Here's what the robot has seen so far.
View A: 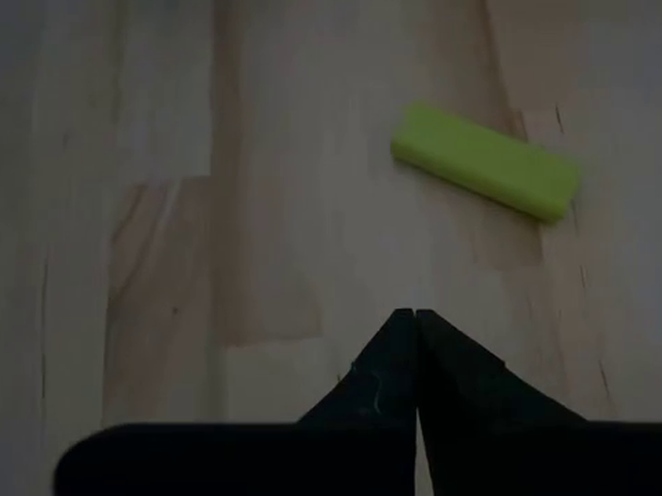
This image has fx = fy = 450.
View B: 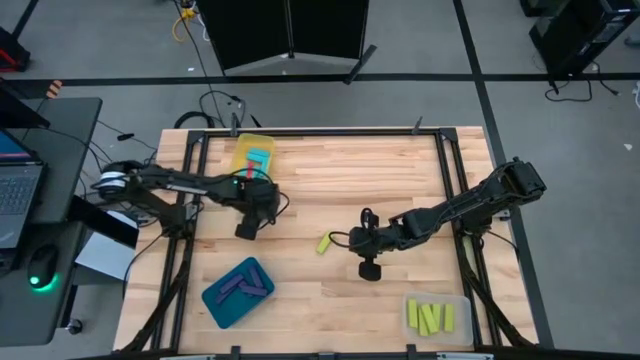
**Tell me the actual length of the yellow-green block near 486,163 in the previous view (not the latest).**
About 0.075 m.

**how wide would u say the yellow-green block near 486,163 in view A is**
About 0.026 m.

